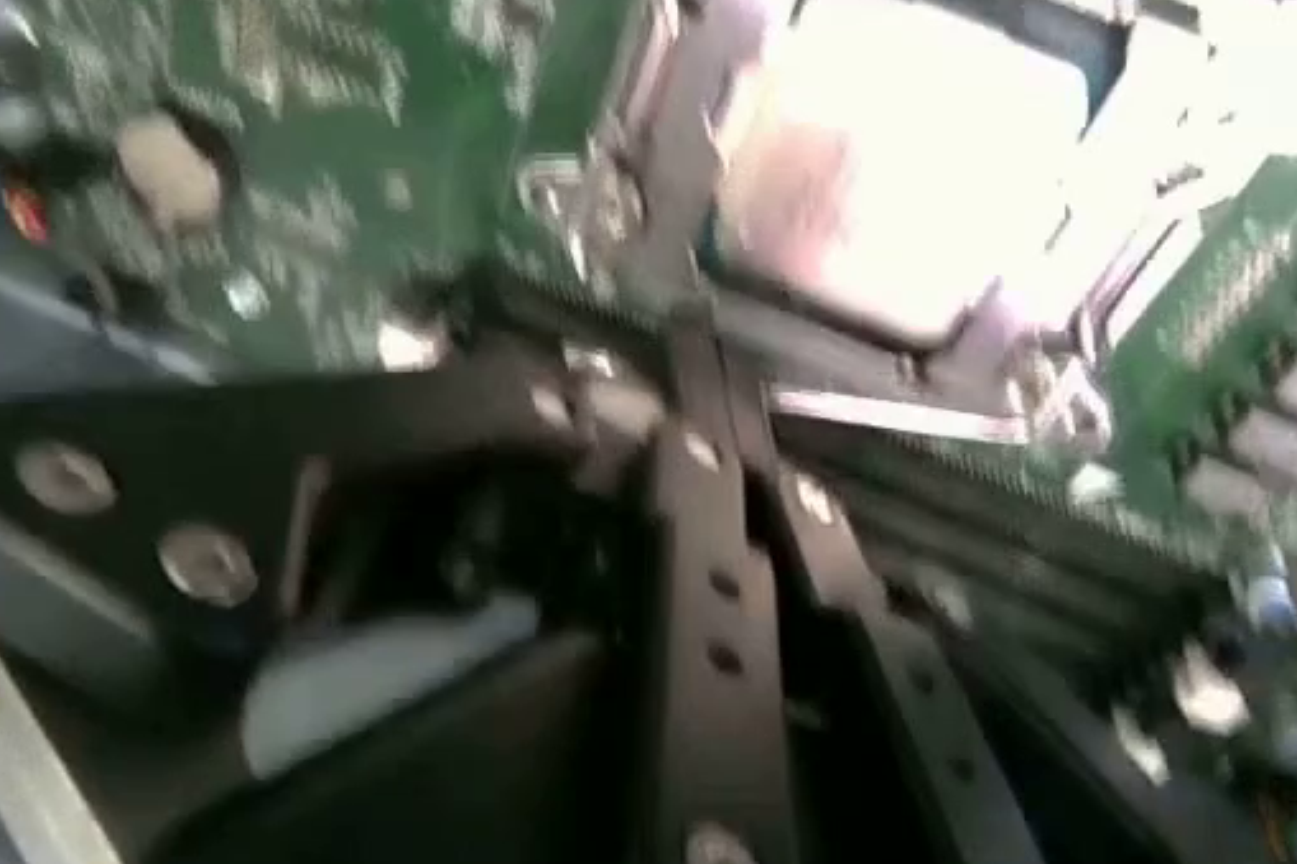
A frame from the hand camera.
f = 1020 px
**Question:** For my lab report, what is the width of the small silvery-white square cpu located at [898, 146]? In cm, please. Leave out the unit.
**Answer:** 4.8

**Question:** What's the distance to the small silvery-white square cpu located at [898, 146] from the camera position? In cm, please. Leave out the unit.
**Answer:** 13.7

